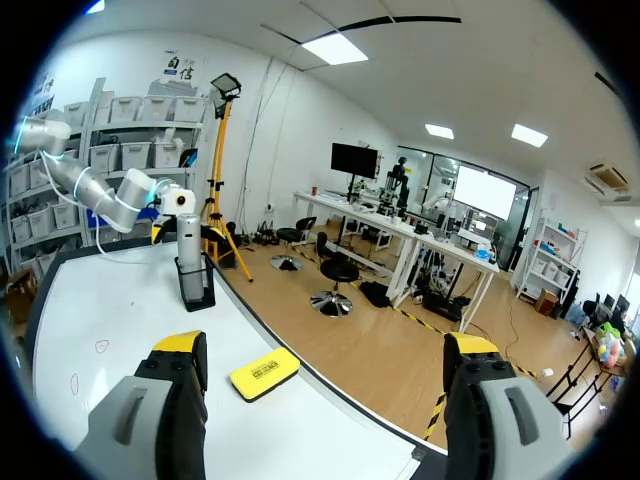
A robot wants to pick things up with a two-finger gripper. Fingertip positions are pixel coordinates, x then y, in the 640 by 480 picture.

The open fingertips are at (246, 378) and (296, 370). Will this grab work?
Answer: No

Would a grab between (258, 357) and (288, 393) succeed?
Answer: Yes

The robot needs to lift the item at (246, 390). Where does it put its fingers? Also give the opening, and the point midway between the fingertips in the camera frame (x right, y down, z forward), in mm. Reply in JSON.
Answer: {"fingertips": [[245, 363], [286, 394]], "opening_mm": 86, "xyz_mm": [-94, 209, 271]}

